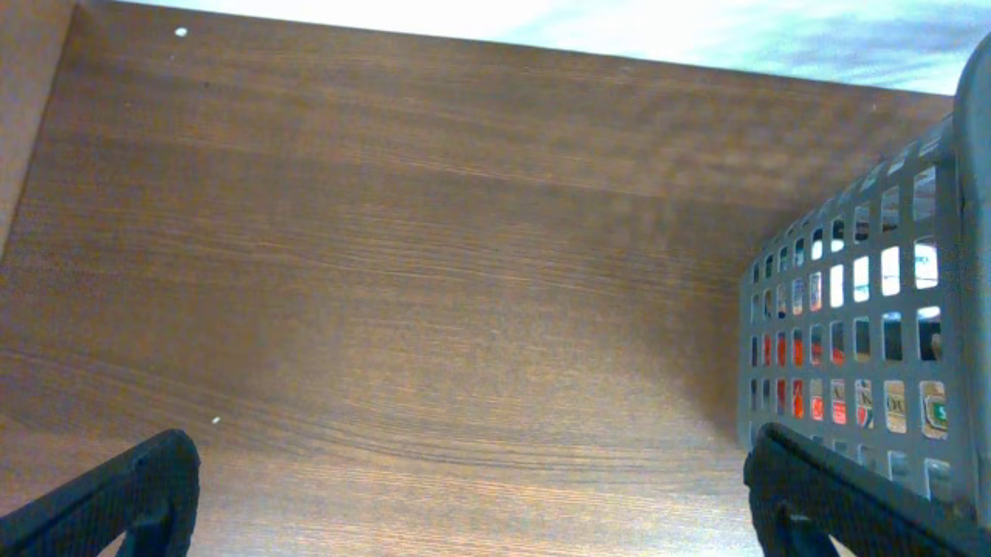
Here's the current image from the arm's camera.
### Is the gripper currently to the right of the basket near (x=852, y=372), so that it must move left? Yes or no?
no

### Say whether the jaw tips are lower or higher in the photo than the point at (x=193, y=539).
In the photo, the jaw tips appear higher than the point at (x=193, y=539).

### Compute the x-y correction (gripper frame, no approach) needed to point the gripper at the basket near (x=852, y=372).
It's 21.0 cm to the right and 10.7 cm down.

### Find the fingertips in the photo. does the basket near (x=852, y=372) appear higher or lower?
The basket near (x=852, y=372) is higher in the photo.

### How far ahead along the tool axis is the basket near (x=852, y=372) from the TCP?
Something like 17.1 cm.

